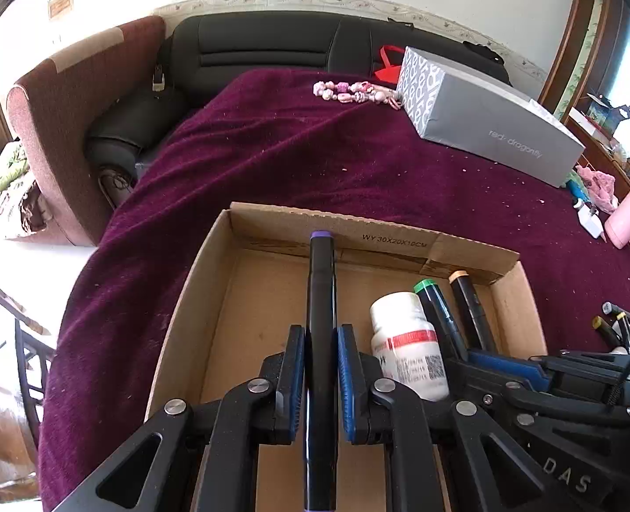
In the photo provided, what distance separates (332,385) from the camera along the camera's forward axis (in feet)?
0.305

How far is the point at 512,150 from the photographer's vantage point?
0.269m

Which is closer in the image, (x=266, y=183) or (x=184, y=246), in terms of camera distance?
(x=184, y=246)

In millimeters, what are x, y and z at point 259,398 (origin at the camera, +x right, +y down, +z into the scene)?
(-16, 40, 68)

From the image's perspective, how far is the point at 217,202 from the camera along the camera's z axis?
6.91 inches

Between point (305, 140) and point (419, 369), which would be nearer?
point (419, 369)

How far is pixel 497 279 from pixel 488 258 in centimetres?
2.9

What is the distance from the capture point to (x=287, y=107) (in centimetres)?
30.5

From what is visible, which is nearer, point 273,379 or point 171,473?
point 171,473

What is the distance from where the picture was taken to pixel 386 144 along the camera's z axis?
26.4cm

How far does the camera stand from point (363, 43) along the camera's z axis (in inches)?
35.26

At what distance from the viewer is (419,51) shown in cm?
31.5

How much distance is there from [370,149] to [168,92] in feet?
3.700

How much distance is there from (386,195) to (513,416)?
7.33 inches

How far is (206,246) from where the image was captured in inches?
4.75

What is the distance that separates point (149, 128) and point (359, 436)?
1.084 meters

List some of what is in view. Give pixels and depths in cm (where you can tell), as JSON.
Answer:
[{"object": "open cardboard box", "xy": [360, 232], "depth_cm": 14.8}, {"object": "purple cloth", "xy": [272, 153], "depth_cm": 20.4}, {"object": "pink cup", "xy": [622, 228]}, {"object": "grey shoe box", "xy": [492, 131], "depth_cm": 25.6}]

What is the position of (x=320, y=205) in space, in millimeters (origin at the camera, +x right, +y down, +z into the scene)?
(4, -38, 199)
